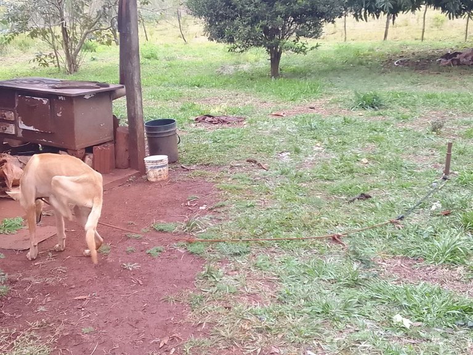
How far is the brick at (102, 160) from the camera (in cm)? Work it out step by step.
Opposite edges: (102, 144), (102, 173)
Real size ~ 38.4 cm
Apparent size = 173 - 144 = 29 px
Focal length ~ 480 px
Distance = focal length * real size / apparent size = 480 * 38.4 / 29 = 635.6 cm
